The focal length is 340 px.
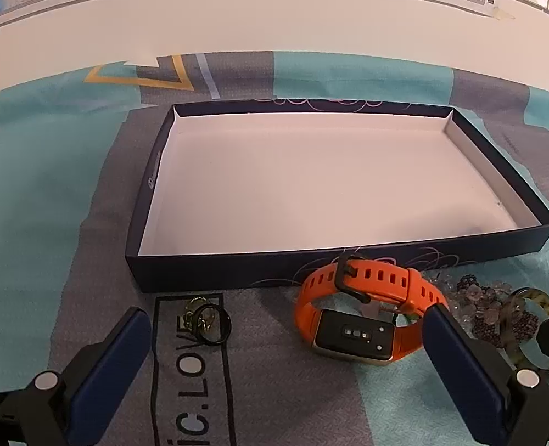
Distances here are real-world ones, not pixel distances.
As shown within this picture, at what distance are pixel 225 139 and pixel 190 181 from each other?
66 mm

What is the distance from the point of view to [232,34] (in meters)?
0.362

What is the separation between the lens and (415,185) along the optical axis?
0.264 m

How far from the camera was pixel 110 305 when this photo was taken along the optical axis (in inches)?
6.97

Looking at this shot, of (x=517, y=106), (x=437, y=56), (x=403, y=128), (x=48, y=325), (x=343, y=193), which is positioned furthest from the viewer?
(x=517, y=106)

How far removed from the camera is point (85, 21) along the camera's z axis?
0.318 m

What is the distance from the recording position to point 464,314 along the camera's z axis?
177 mm

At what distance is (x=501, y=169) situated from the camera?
25.6 centimetres

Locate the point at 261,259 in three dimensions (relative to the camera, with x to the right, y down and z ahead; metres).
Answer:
(-0.007, 0.019, 0.173)

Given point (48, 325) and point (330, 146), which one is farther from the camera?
point (330, 146)

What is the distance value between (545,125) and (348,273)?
58.0 cm

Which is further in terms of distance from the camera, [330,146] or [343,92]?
[343,92]

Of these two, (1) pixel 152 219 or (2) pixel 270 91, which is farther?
(2) pixel 270 91

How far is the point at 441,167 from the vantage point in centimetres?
28.6

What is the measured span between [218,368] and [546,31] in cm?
63.9

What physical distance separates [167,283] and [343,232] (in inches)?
4.65

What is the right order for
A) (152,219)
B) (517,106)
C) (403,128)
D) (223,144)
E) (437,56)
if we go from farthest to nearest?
(517,106), (437,56), (403,128), (223,144), (152,219)

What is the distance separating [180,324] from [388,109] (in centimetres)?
28.0

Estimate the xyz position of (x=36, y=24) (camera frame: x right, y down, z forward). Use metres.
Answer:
(-0.316, -0.256, 0.302)

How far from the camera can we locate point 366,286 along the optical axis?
12.6 centimetres

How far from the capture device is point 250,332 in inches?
6.81

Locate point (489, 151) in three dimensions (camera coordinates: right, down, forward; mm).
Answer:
(205, -67, 270)

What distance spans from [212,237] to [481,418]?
18.5cm
